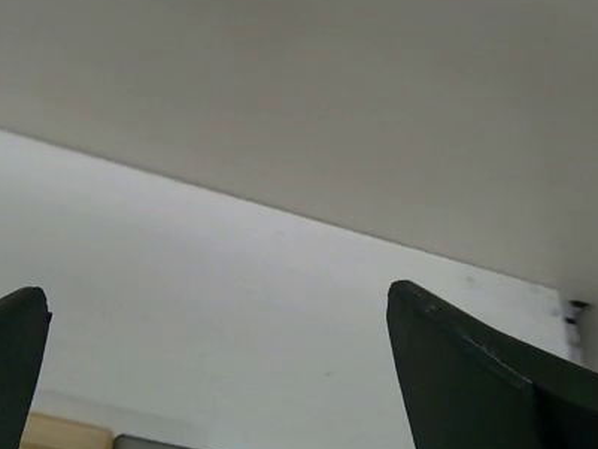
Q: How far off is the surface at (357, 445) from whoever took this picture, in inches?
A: Looks like 20 in.
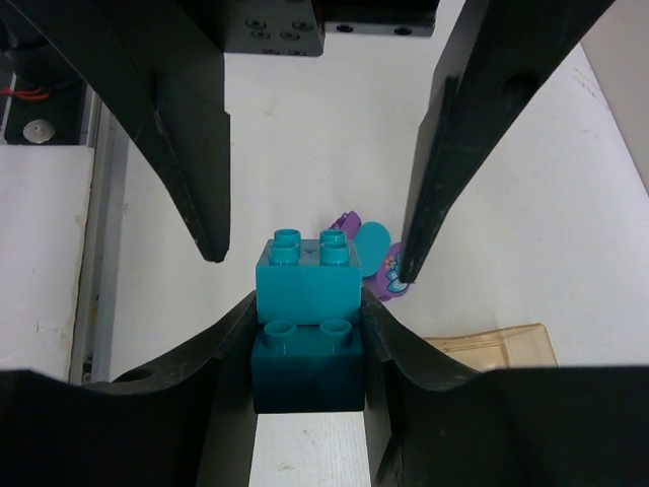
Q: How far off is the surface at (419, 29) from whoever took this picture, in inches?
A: Looks like 5 in.
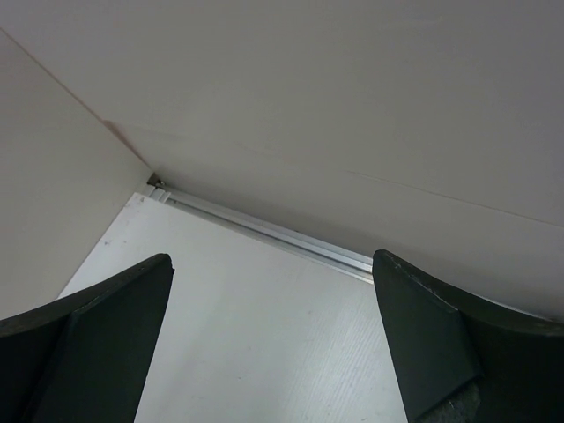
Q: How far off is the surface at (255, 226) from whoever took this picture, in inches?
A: Looks like 22 in.
